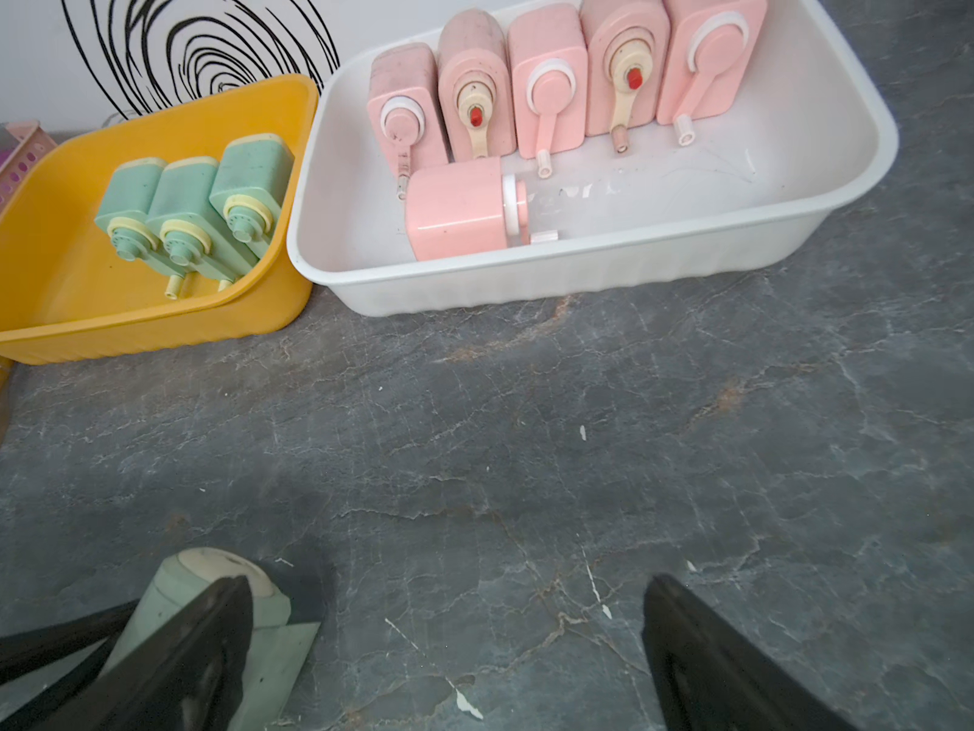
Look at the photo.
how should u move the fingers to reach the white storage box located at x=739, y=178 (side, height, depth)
Right: 21.2 cm, up: 6.8 cm, forward: 26.1 cm
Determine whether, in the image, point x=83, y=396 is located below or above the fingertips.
Above
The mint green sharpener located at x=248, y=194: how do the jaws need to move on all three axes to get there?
Left: 15.6 cm, up: 5.6 cm, forward: 27.6 cm
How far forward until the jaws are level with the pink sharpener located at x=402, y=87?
30.9 cm
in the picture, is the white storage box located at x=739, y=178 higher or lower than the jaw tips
Higher
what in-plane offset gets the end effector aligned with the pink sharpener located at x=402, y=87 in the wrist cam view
Left: 3.6 cm, up: 12.5 cm
